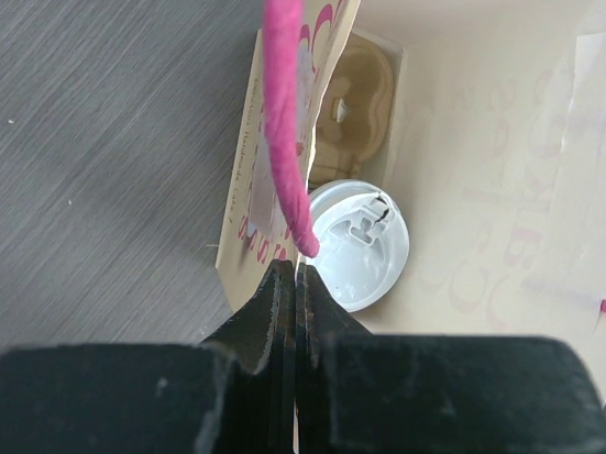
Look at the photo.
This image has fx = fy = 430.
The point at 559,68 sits 23 cm from the camera.
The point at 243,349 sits 8 cm from the camera.
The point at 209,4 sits 35 cm from the camera.
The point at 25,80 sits 32 cm from the camera.
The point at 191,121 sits 36 cm from the camera.
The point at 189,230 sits 37 cm from the camera.
